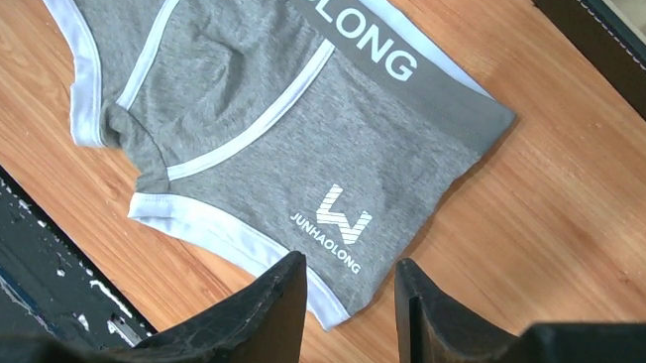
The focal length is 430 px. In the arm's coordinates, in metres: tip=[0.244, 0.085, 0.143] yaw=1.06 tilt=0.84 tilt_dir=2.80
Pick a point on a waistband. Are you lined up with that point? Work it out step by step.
Waistband: pixel (343, 6)
Spot straight below the gripper: (394, 231)
Error right in the picture: about -0.032 m
Error up in the picture: about 0.143 m
Picture right, in the arm's axes = (cos(yaw), sin(yaw)) = (cos(1.06), sin(1.06)) = (0.489, 0.872)
Picture up, in the arm's axes = (-sin(yaw), cos(yaw)) = (-0.872, 0.489)
Move = error right * picture right + error up * picture up = -0.032 * (0.489, 0.872) + 0.143 * (-0.872, 0.489) = (-0.140, 0.042) m
New position = tip + move = (0.244, 0.085) + (-0.140, 0.042) = (0.104, 0.127) m
Length of the move = sqrt((-0.140)^2 + 0.042^2) = 0.146 m
Lined up (within 0.02 m)? 0.146 >= 0.02, so no
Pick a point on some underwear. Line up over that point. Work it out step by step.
Underwear: pixel (298, 123)
Spot straight below the gripper: (394, 231)
Error right in the picture: about -0.062 m
Error up in the picture: about 0.070 m
Picture right, in the arm's axes = (cos(yaw), sin(yaw)) = (cos(1.06), sin(1.06)) = (0.489, 0.872)
Picture up, in the arm's axes = (-sin(yaw), cos(yaw)) = (-0.872, 0.489)
Move = error right * picture right + error up * picture up = -0.062 * (0.489, 0.872) + 0.070 * (-0.872, 0.489) = (-0.091, -0.020) m
New position = tip + move = (0.244, 0.085) + (-0.091, -0.020) = (0.153, 0.065) m
Length of the move = sqrt((-0.091)^2 + (-0.020)^2) = 0.093 m
Already lined up (within 0.02 m)? 0.093 >= 0.02, so no
